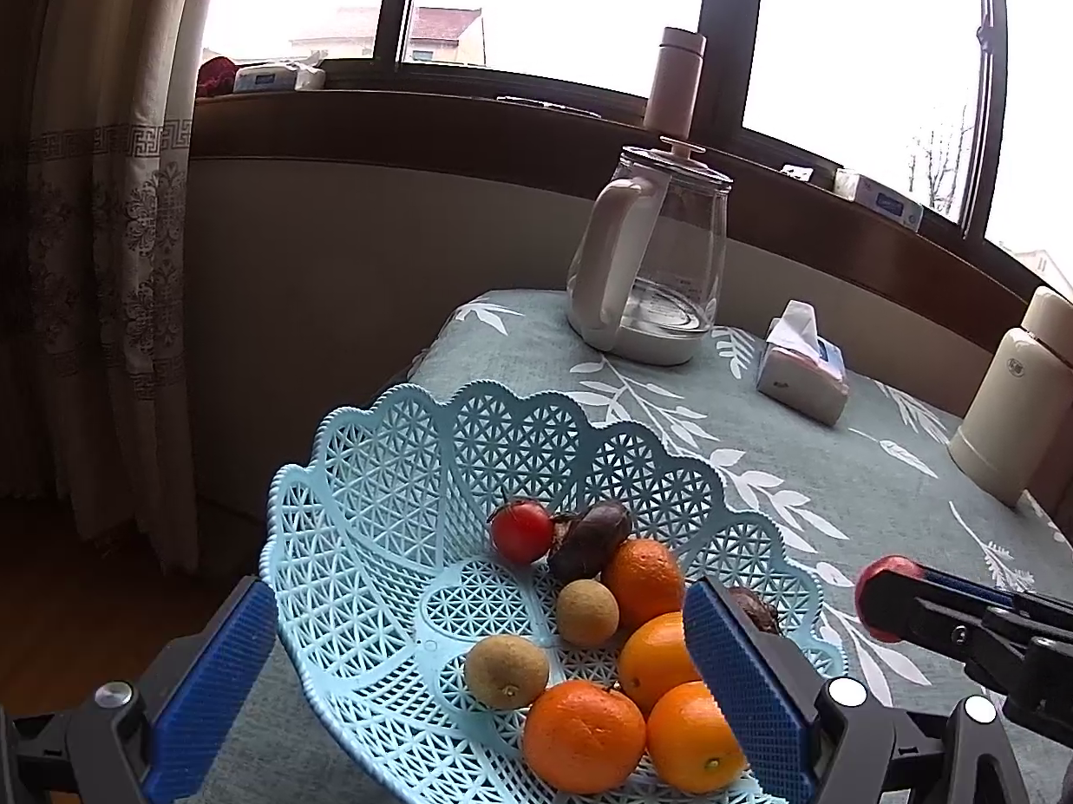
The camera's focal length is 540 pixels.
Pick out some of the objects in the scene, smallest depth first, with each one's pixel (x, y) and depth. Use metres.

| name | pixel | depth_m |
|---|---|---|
| orange fruit | [692, 747] | 0.126 |
| orange fruit | [579, 736] | 0.135 |
| orange fruit | [655, 659] | 0.168 |
| orange fruit | [645, 578] | 0.199 |
| dark purple fruit | [583, 544] | 0.210 |
| tissue pack | [800, 369] | 0.434 |
| glass electric kettle | [645, 272] | 0.463 |

